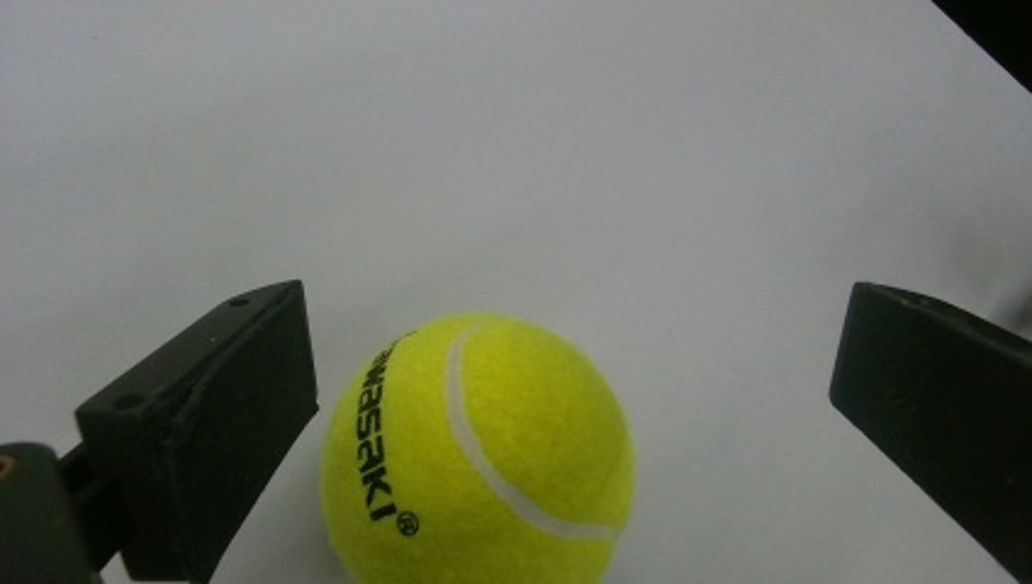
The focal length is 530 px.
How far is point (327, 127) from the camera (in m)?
0.180
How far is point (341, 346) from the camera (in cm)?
15.3
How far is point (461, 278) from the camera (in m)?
0.173
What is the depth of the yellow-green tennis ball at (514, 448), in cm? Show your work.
True span ≈ 5.4 cm
Edges: (327, 448), (631, 448)
Span in pixels = 631 - 327 = 304 px
Distance from the camera = focal length · true span / span in pixels = 530 · 5.4 / 304 = 9.4 cm
